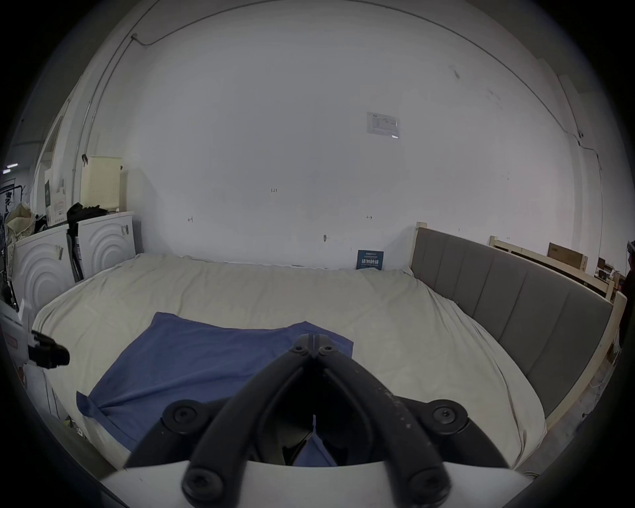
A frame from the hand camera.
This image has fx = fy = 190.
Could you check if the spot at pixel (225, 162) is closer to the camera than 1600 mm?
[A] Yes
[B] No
[A]
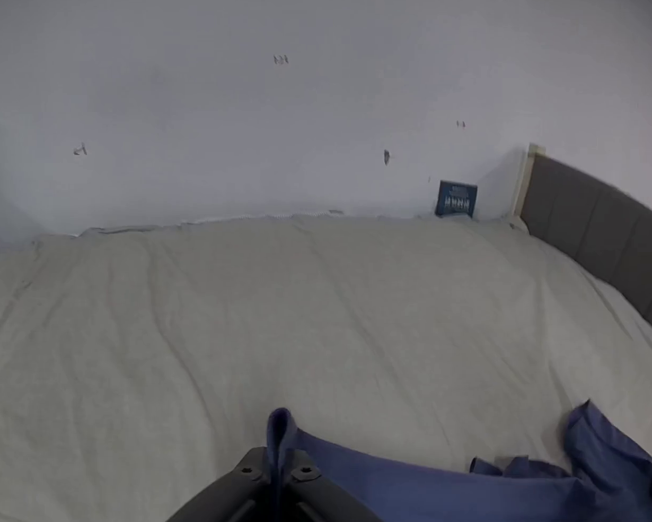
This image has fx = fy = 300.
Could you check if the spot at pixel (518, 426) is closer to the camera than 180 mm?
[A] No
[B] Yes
[A]
